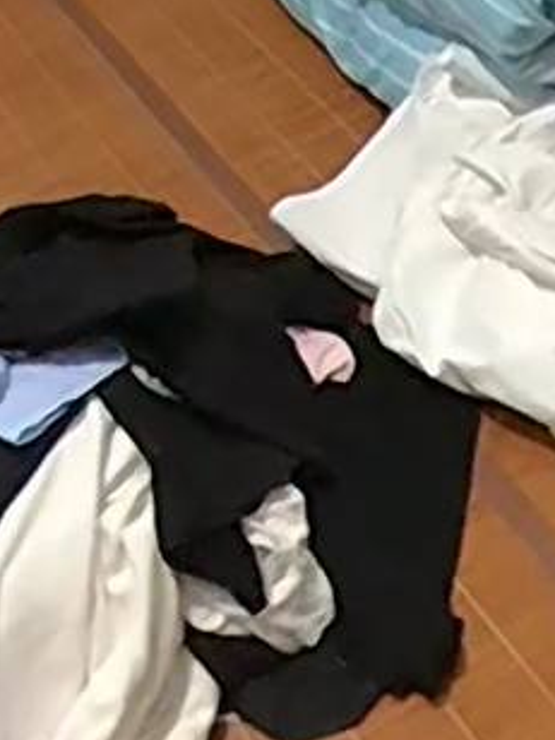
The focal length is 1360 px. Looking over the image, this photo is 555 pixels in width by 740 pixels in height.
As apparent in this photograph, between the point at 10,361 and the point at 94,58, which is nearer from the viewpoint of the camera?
the point at 10,361

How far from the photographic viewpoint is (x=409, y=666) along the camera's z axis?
101.9 centimetres

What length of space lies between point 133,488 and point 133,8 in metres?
0.92

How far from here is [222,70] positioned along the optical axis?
1.62 meters

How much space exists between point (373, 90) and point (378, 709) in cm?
69.1

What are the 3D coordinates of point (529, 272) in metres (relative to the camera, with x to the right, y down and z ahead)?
(0.212, -0.082, 1.133)

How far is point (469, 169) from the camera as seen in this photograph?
1223mm

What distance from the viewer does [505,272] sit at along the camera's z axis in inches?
45.38

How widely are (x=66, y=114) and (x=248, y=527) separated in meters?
0.73

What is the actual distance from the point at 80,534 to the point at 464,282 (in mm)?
405

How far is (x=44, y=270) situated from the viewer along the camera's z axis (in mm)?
1096

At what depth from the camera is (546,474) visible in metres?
1.12

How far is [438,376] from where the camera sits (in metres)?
1.16

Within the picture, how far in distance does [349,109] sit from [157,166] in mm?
224

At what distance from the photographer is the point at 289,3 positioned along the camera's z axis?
1548 millimetres

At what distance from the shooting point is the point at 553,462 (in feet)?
3.71

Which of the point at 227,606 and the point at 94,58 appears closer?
the point at 227,606

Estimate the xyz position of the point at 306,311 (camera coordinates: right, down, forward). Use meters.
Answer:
(0.027, -0.055, 1.262)

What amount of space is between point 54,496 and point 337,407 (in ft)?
0.97

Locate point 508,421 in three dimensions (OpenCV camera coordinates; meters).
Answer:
(0.200, 0.045, 1.174)
